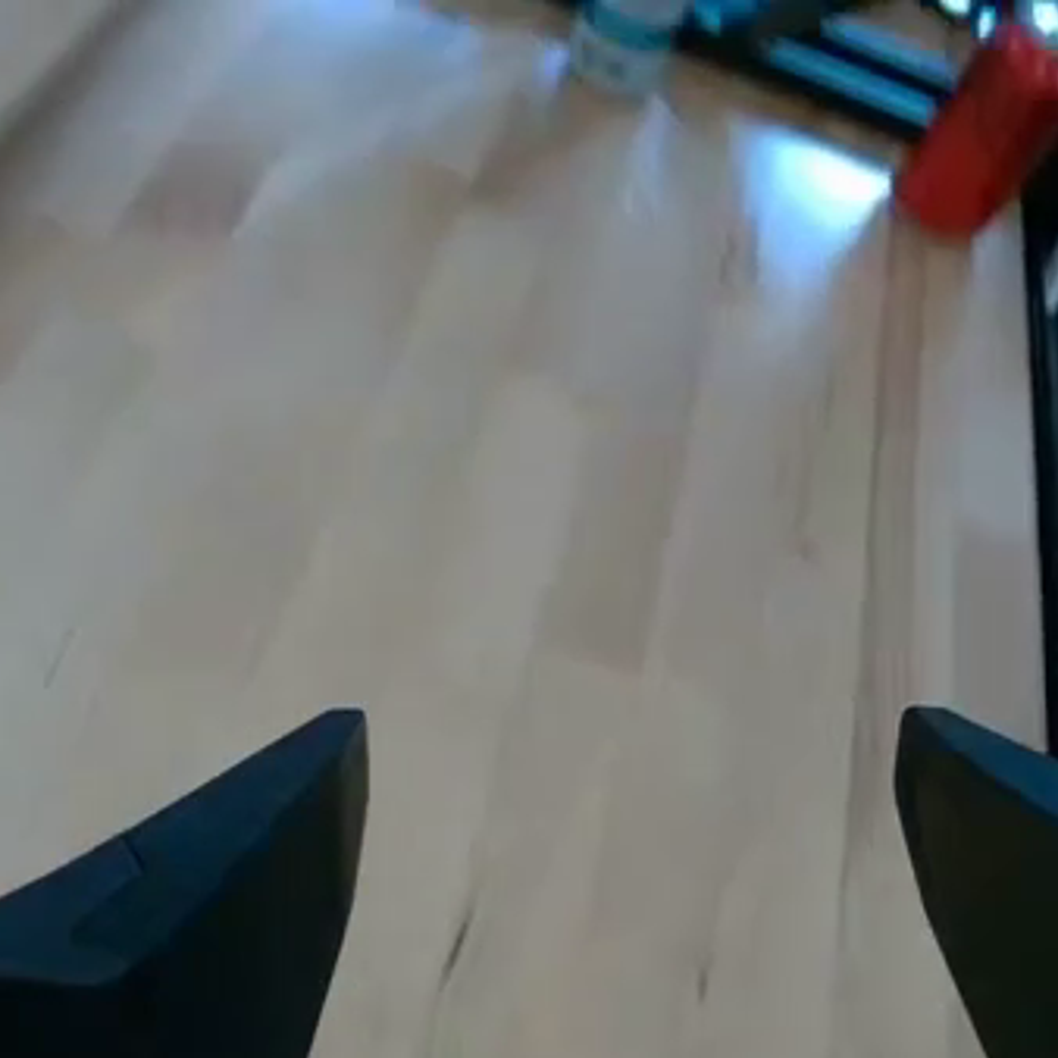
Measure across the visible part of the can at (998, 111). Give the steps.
Real size: about 5.9 cm
Opposite edges: (958, 85), (1049, 146)
Size in pixels = sqrt((1049 - 958)^2 + (146 - 85)^2) = 110 px
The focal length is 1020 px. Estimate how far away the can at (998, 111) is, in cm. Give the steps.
Depth = focal length * real size / size in pixels = 1020 * 5.9 / 110 = 54.7 cm
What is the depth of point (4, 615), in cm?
35.8
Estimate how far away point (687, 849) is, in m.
0.380
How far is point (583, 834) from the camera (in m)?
0.372
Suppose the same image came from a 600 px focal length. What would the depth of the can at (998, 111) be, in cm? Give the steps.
Depth = focal length * real size / size in pixels = 600 * 5.9 / 110 = 32.2 cm
